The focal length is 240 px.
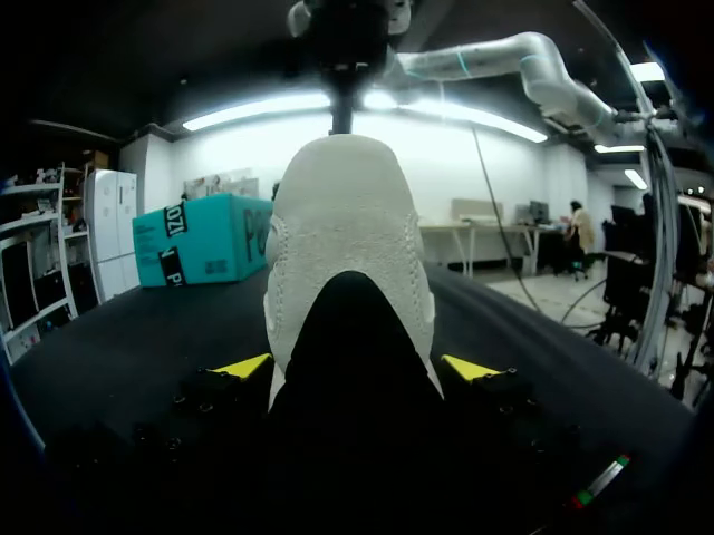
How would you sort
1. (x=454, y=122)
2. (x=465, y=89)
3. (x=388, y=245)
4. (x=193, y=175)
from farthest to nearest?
1. (x=454, y=122)
2. (x=193, y=175)
3. (x=465, y=89)
4. (x=388, y=245)

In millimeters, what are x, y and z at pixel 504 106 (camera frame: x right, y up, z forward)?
(2287, 2601, 2433)

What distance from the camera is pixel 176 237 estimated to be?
34.3 centimetres

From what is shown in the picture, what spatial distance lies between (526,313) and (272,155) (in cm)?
334.0

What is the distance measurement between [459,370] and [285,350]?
0.235 feet

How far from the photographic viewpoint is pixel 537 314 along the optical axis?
182 mm

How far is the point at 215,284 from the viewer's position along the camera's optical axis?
365 millimetres

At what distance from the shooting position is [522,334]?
0.498 feet

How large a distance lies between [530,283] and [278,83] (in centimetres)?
434.0

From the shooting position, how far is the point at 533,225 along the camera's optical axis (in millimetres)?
3075

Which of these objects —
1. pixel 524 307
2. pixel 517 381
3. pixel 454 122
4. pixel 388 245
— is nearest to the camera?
pixel 517 381

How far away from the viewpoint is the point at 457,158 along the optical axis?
304.3 cm

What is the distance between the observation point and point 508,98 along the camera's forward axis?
2434 millimetres

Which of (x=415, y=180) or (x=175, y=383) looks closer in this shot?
(x=175, y=383)

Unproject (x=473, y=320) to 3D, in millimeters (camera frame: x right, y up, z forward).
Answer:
(103, -42, 190)

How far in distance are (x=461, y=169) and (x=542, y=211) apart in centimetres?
188.3

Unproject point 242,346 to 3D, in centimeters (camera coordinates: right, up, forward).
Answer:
(-9.4, -5.9, 17.0)

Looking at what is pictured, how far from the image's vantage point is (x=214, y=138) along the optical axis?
2.602 m

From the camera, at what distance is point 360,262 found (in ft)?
0.302

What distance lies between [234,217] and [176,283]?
0.184 metres

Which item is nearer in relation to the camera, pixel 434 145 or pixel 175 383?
pixel 175 383

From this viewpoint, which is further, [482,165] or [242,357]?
[482,165]

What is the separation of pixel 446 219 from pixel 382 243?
135.50 inches
